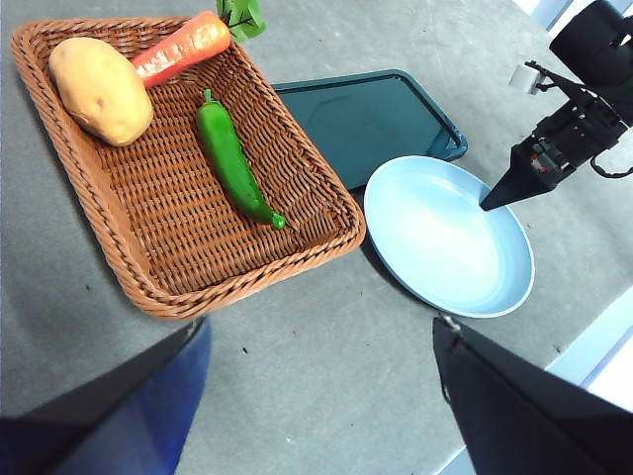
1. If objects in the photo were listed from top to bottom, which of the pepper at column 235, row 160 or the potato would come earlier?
the potato
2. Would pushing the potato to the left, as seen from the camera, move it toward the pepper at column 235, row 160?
no
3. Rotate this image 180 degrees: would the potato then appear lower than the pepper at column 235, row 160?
yes
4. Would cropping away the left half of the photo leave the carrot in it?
no
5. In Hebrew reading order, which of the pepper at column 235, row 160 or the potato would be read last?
the potato
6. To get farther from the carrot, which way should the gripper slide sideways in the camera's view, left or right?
right
